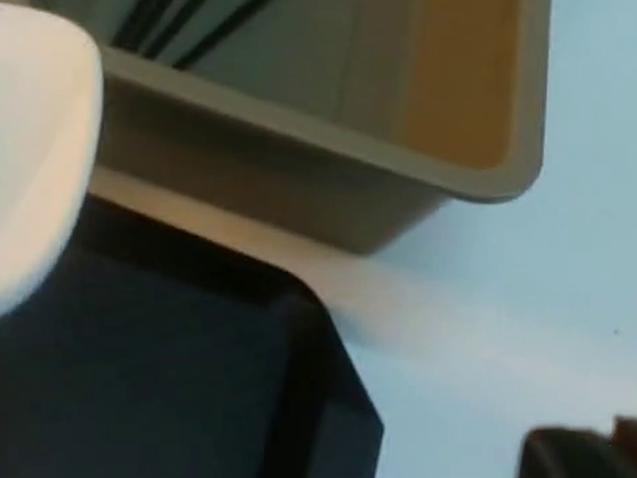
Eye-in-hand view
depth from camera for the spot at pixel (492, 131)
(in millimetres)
526mm
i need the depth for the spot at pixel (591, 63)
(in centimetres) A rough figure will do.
70cm
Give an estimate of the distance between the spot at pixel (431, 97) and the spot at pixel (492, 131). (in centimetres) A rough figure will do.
9cm
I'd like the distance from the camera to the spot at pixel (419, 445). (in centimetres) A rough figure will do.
51cm
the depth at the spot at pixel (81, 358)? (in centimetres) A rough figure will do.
48cm
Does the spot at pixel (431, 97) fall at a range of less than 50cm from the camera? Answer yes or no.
No
